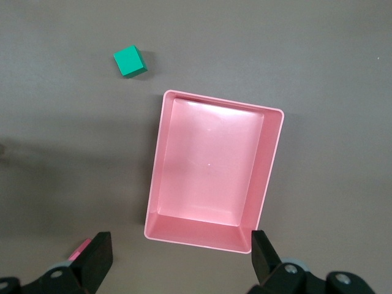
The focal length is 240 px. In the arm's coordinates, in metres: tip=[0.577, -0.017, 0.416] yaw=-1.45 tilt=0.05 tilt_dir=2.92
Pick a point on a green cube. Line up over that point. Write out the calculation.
Green cube: at (129, 61)
Where the gripper would land: (194, 143)
Gap right in the image ≈ -0.132 m
Gap up in the image ≈ 0.184 m
Image right, in the arm's axes = (cos(yaw), sin(yaw)) = (cos(-1.45), sin(-1.45)) = (0.121, -0.993)
Image up, in the arm's axes = (-sin(yaw), cos(yaw)) = (0.993, 0.121)
Move = gap right * image right + gap up * image up = -0.132 * (0.121, -0.993) + 0.184 * (0.993, 0.121) = (0.167, 0.153) m
New position = tip + move = (0.577, -0.017) + (0.167, 0.153) = (0.744, 0.136) m
Distance to move = sqrt(0.167^2 + 0.153^2) = 0.226 m
Lined up already (within 0.02 m)? 0.226 >= 0.02, so no
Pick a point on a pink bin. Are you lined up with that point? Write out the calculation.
Pink bin: at (211, 165)
Where the gripper would land: (194, 143)
Gap right in the image ≈ 0.042 m
Gap up in the image ≈ -0.055 m
Image right, in the arm's axes = (cos(yaw), sin(yaw)) = (cos(-1.45), sin(-1.45)) = (0.121, -0.993)
Image up, in the arm's axes = (-sin(yaw), cos(yaw)) = (0.993, 0.121)
Move = gap right * image right + gap up * image up = 0.042 * (0.121, -0.993) + (-0.055) * (0.993, 0.121) = (-0.050, -0.048) m
New position = tip + move = (0.577, -0.017) + (-0.050, -0.048) = (0.527, -0.065) m
Distance to move = sqrt((-0.050)^2 + (-0.048)^2) = 0.069 m
Lined up (within 0.02 m)? 0.069 >= 0.02, so no
